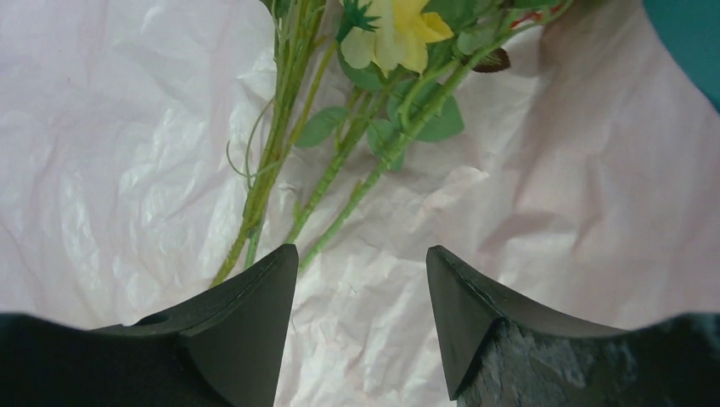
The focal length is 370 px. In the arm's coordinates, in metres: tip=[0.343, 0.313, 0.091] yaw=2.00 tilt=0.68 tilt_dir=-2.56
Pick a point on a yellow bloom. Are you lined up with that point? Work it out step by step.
Yellow bloom: pixel (411, 29)
Where the gripper would land if lowered vertically: (379, 211)
Error right in the image ≈ 0.019 m
Error up in the image ≈ 0.089 m
Image right, in the arm's axes = (cos(yaw), sin(yaw)) = (cos(2.00), sin(2.00)) = (-0.416, 0.909)
Image up, in the arm's axes = (-sin(yaw), cos(yaw)) = (-0.909, -0.416)
Move = error right * image right + error up * image up = 0.019 * (-0.416, 0.909) + 0.089 * (-0.909, -0.416) = (-0.089, -0.020) m
Target = tip + move = (0.343, 0.313) + (-0.089, -0.020) = (0.254, 0.293) m
Distance to move = sqrt((-0.089)^2 + (-0.020)^2) = 0.091 m
Lined up (within 0.02 m)? 0.091 >= 0.02, so no
